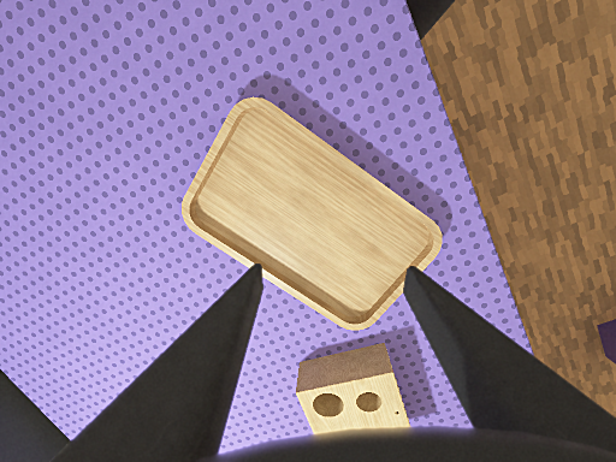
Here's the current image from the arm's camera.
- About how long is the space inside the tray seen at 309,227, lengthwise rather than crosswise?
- 242 mm
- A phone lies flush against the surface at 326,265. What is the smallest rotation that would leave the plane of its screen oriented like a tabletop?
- 0°
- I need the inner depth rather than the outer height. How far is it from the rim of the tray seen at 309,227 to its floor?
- 15 mm
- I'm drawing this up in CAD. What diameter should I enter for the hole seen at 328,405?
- 38 mm
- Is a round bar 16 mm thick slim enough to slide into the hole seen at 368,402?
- yes
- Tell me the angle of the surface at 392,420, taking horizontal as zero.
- 0°
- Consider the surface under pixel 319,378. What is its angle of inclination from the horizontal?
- 90°
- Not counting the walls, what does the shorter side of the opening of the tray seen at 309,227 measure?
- 144 mm
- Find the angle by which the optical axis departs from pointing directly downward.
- 17°
